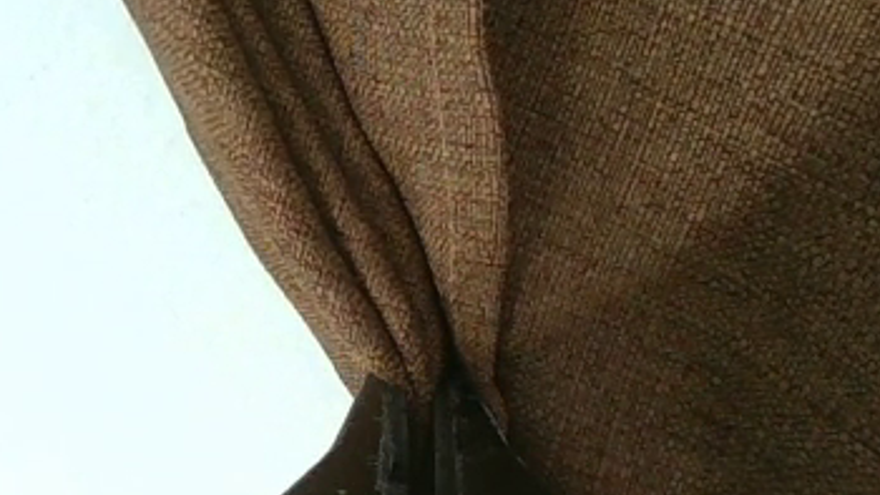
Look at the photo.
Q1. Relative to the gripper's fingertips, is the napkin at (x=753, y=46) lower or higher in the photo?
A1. Higher

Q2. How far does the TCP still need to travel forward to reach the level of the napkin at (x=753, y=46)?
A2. 1.4 centimetres

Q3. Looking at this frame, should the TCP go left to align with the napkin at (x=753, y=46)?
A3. Nope

